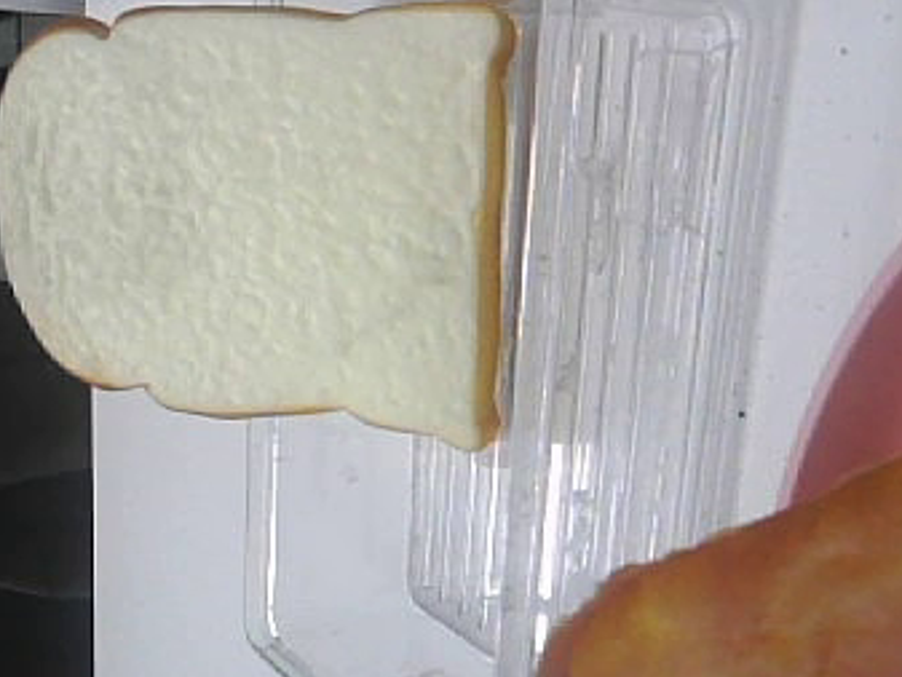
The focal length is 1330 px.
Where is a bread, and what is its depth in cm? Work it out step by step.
Pixel: (247, 196)
Opposite edges: (243, 413), (258, 9)
Size in the image = sqrt((258 - 243)^2 + (413 - 9)^2) = 404 px
True size ≈ 9.8 cm
Depth = focal length * true size / size in the image = 1330 * 9.8 / 404 = 32.3 cm
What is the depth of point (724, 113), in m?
0.28
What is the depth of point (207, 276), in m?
0.34
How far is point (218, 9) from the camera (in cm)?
31.9
